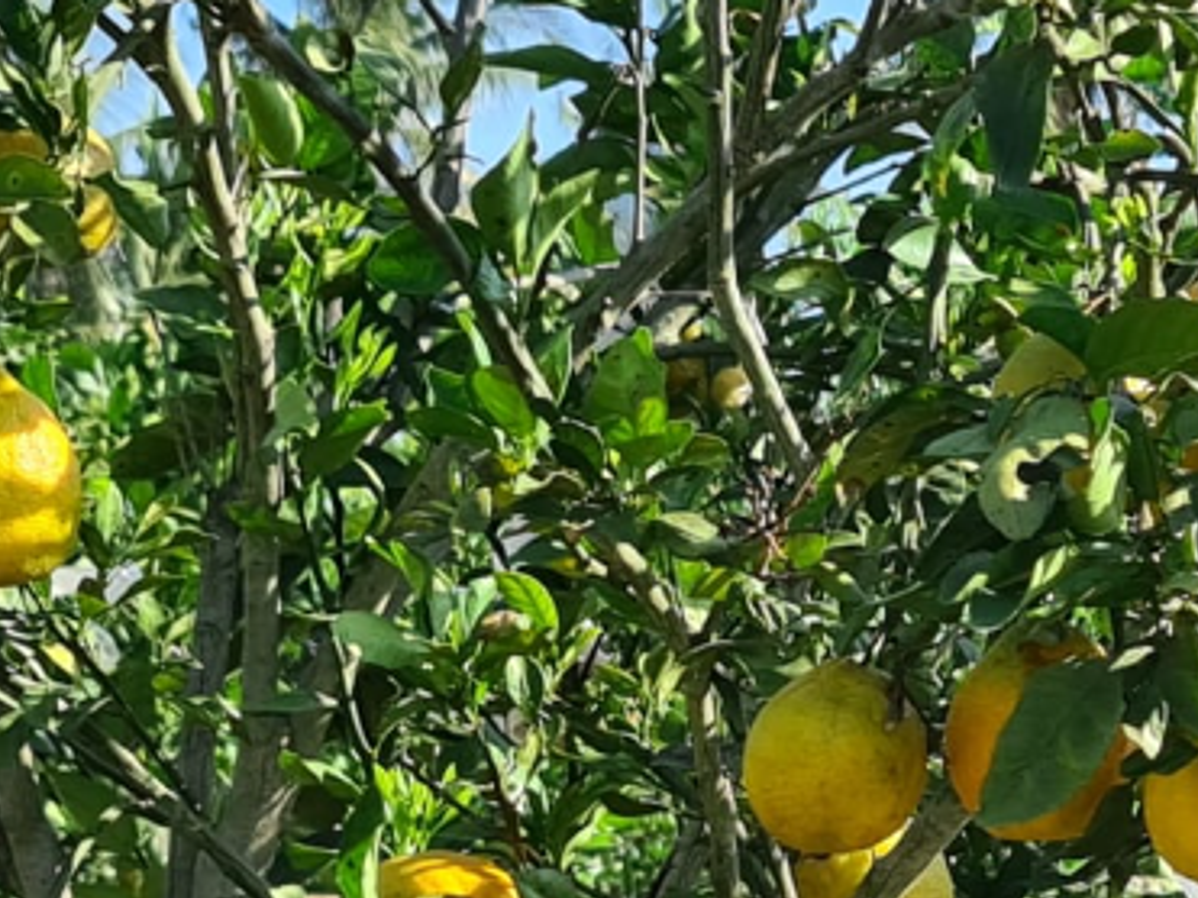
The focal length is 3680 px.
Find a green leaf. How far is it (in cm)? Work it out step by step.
Location: (1051, 741)
Endpoints: (992, 825), (1102, 663)
Size in pixels = sqrt((1102 - 992)^2 + (825 - 663)^2) = 196 px
True size: about 6.0 cm
Depth = focal length * true size / size in pixels = 3680 * 6.0 / 196 = 112.7 cm
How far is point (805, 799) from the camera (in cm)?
131.7
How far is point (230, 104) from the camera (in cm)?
157.1
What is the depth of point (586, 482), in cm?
139.4
